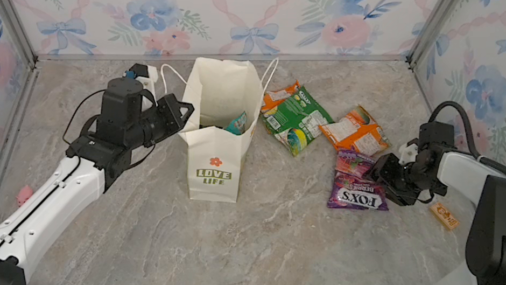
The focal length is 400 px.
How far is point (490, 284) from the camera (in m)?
0.489
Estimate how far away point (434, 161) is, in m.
0.709
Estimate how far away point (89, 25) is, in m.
1.180
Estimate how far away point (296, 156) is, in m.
1.020
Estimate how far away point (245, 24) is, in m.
1.181
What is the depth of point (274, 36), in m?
1.227
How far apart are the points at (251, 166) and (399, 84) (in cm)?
53.3
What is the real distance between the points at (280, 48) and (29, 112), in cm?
76.6
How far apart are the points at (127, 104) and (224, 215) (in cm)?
42.6
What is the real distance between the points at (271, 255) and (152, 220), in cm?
27.3
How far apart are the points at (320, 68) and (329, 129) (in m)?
0.250
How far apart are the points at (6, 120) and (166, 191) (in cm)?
53.5
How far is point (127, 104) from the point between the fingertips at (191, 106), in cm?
21.3
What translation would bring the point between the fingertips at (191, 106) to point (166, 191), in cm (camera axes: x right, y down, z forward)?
-6.4, 20.4, 13.9
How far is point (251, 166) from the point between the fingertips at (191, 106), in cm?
28.1
